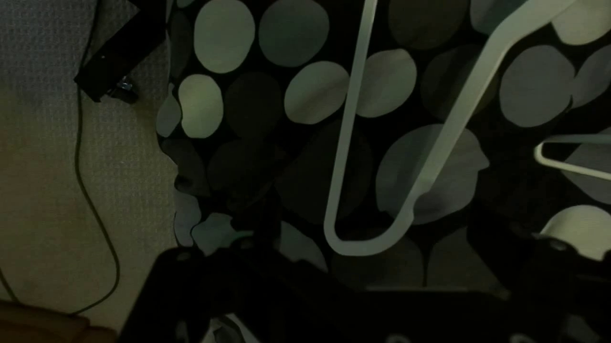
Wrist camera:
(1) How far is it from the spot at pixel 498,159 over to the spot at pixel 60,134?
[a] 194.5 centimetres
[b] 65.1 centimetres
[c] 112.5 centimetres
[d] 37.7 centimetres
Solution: c
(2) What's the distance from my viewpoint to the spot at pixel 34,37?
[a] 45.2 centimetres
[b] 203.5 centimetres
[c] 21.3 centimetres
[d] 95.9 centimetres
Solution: d
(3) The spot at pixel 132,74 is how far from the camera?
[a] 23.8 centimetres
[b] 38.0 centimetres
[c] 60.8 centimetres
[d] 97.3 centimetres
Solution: d
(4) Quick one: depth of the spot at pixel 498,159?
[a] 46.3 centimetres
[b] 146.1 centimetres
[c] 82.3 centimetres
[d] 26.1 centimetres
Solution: d
